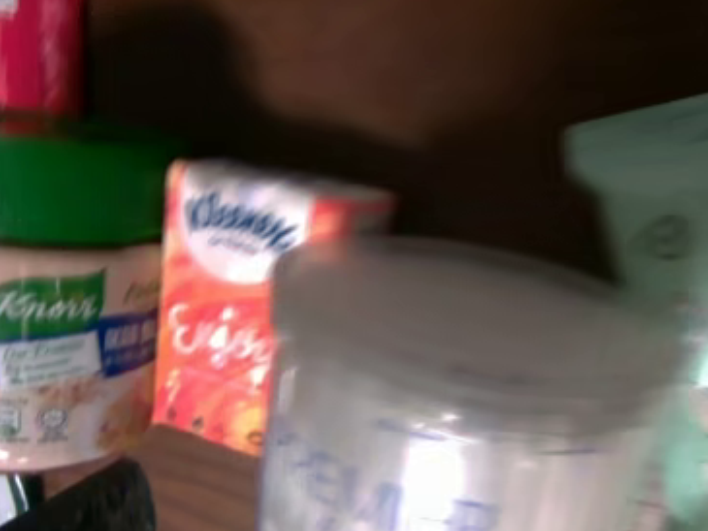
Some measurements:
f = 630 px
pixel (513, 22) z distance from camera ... 5.8 in.
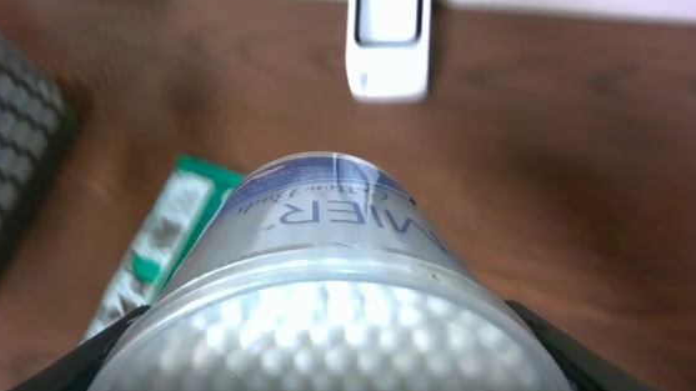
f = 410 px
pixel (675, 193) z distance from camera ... 15.8 in.
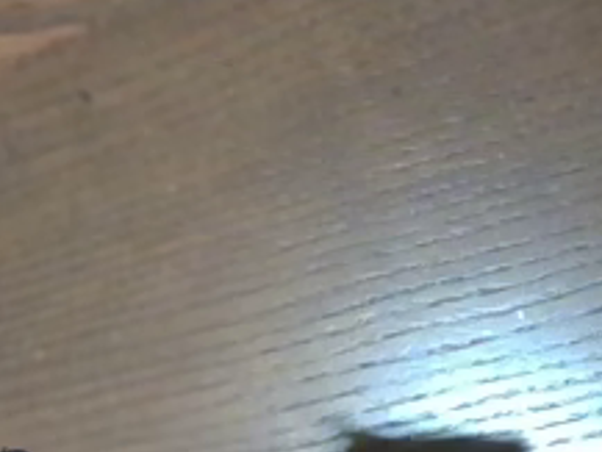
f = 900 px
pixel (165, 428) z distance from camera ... 10.2 in.
